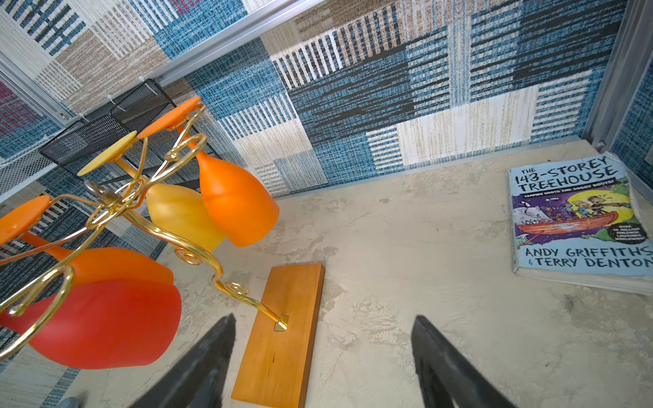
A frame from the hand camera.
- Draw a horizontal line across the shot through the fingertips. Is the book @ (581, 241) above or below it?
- above
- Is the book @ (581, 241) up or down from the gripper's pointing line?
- down
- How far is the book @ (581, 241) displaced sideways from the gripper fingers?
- 34.0 centimeters to the right
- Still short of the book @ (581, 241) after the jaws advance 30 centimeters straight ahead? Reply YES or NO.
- NO
